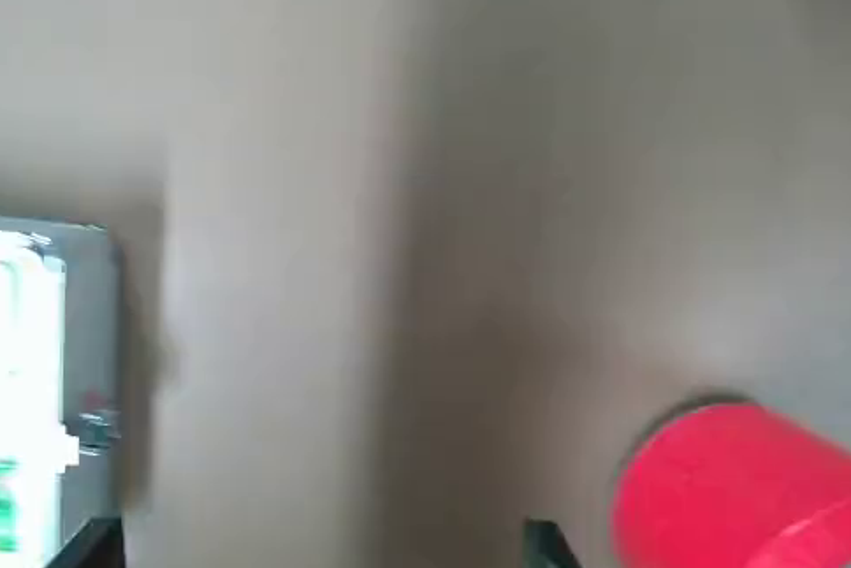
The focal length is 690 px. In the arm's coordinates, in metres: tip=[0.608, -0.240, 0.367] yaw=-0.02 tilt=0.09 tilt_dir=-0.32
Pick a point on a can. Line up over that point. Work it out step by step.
Can: at (756, 530)
Where the gripper would land: (320, 304)
Error right in the picture ~ 0.259 m
Error up in the picture ~ -0.121 m
Picture right, in the arm's axes = (cos(yaw), sin(yaw)) = (cos(-0.02), sin(-0.02)) = (1.000, -0.020)
Picture up, in the arm's axes = (-sin(yaw), cos(yaw)) = (0.020, 1.000)
Move = error right * picture right + error up * picture up = 0.259 * (1.000, -0.020) + (-0.121) * (0.020, 1.000) = (0.257, -0.126) m
Target = tip + move = (0.608, -0.240) + (0.257, -0.126) = (0.865, -0.366) m
Distance to move = sqrt(0.257**2 + (-0.126)**2) = 0.286 m
Lined up before the move (within 0.02 m)? 0.286 >= 0.02, so no
